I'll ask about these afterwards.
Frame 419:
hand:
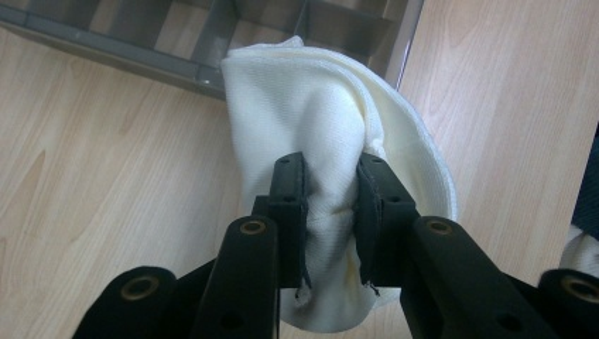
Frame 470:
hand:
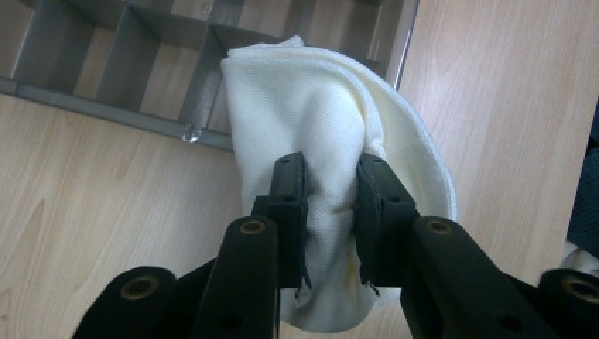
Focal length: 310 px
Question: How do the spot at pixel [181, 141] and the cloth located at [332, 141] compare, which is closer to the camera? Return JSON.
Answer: {"result": "cloth located at [332, 141]"}

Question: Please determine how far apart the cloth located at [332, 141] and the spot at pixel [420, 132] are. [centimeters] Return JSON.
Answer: {"result_cm": 3.2}

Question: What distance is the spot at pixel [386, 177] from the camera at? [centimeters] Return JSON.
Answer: {"result_cm": 9.1}

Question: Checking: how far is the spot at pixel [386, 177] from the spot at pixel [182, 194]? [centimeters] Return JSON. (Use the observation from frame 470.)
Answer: {"result_cm": 19.4}

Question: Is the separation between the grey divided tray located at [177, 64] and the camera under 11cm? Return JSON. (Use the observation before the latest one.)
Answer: {"result": false}

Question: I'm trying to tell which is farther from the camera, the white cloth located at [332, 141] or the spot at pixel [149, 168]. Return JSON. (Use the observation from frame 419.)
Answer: {"result": "spot at pixel [149, 168]"}

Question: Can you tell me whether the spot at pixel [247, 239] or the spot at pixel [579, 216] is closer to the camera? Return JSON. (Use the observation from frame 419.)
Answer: {"result": "spot at pixel [247, 239]"}

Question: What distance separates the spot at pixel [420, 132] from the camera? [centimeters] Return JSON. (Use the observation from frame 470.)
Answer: {"result_cm": 10.5}

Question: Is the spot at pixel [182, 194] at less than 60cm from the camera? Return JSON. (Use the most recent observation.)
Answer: {"result": true}

